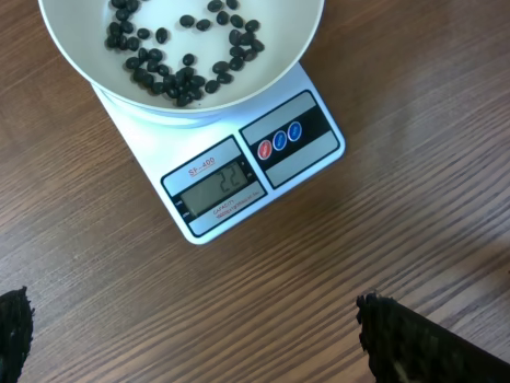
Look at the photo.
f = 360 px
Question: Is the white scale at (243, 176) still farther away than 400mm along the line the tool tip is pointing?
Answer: no

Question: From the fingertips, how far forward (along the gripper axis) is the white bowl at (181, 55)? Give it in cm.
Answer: 21.1cm forward.

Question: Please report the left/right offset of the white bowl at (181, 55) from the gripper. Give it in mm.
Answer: That's 17mm to the left.

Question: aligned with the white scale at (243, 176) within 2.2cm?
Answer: no

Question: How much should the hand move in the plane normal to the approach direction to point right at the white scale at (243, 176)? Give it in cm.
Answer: You'd move 3.1cm to the right and 4.5cm down.

